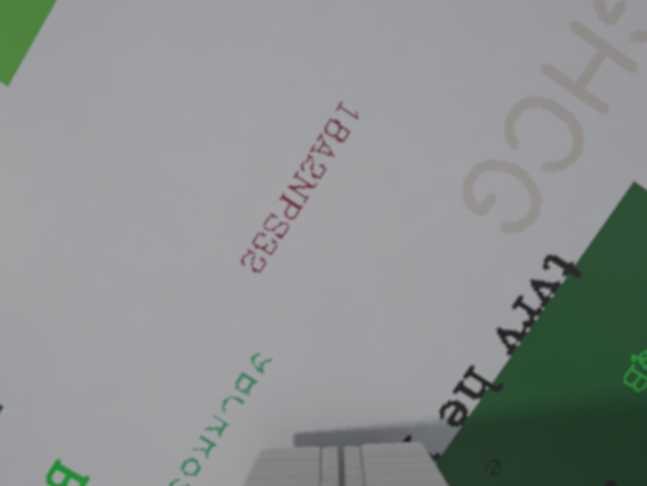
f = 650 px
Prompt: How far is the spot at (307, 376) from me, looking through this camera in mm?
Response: 100mm

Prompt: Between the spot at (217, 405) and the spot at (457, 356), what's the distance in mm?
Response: 38mm

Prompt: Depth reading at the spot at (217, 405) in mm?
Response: 101mm

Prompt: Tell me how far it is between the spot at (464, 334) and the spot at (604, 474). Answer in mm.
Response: 33mm

